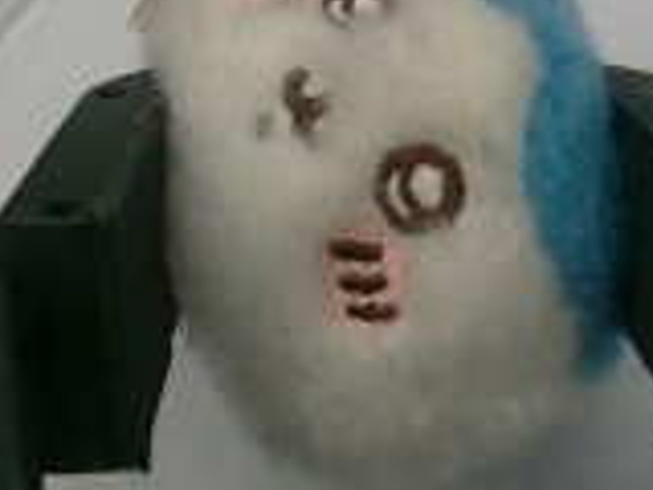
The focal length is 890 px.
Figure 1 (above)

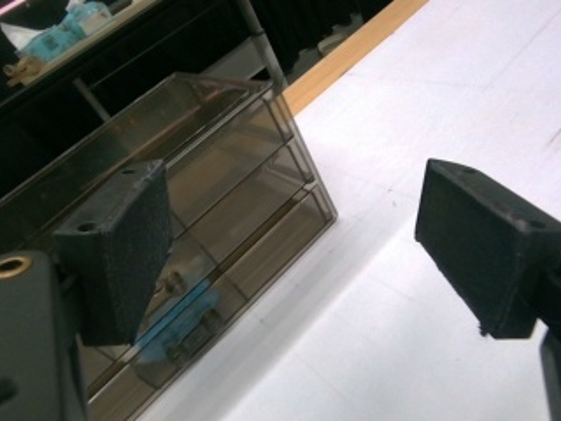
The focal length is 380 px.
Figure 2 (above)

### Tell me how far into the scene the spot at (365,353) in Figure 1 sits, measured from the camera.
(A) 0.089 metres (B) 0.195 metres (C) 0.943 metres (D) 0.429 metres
A

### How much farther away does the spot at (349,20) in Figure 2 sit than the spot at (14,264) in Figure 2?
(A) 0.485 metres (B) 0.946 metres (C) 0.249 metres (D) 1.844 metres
D

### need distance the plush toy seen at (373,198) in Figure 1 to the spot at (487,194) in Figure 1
0.012 metres.

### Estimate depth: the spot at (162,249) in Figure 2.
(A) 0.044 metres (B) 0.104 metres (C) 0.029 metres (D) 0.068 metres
B

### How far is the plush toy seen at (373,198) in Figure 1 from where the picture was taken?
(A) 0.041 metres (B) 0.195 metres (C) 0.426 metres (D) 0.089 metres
D

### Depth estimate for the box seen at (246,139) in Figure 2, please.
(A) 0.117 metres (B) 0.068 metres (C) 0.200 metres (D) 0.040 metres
C

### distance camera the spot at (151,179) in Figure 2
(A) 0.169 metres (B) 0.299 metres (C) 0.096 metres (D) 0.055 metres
C

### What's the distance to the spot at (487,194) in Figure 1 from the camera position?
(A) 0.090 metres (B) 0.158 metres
A

